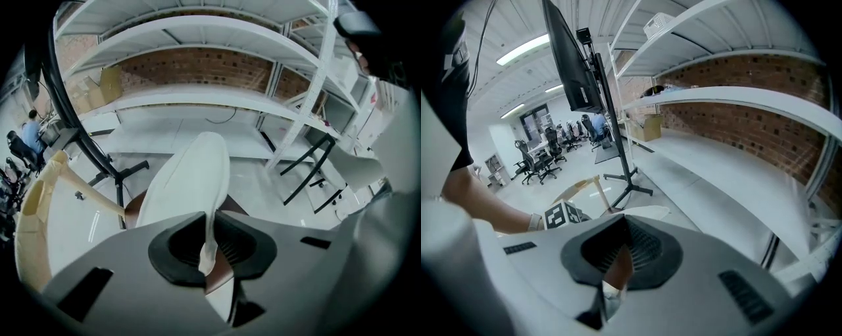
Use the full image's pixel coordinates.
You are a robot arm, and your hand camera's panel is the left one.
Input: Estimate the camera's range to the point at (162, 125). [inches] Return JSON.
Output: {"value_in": 40.7}
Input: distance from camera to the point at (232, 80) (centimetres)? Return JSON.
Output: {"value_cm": 87.3}
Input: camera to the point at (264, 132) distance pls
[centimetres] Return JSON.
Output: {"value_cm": 121.0}
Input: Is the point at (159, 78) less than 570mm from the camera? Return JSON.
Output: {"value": false}
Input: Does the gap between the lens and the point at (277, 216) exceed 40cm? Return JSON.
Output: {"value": true}
